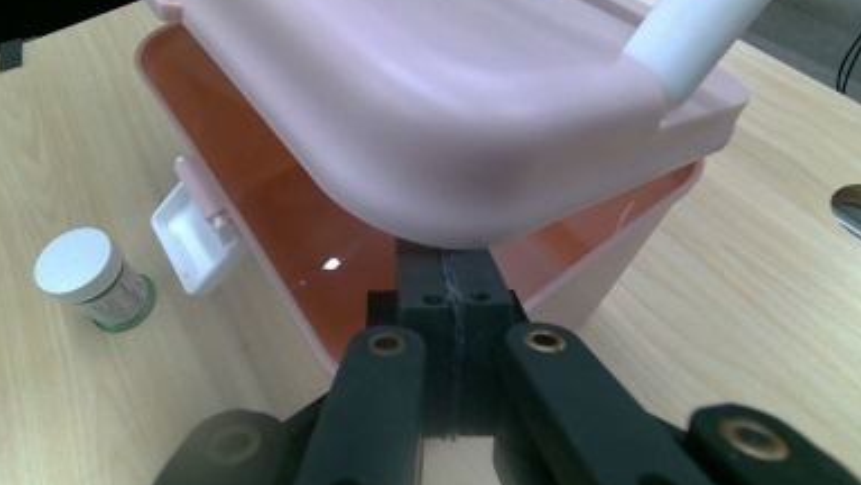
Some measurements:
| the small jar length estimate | 2.6 inches |
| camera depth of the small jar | 9.8 inches |
